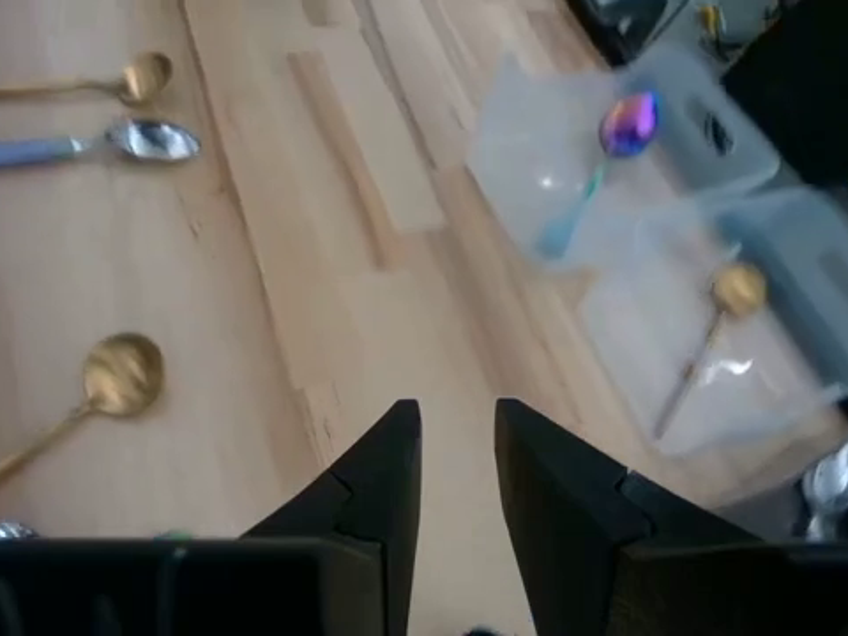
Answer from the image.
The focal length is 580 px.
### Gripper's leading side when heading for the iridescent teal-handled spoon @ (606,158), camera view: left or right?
Right

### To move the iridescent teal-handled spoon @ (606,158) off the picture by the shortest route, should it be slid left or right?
Right

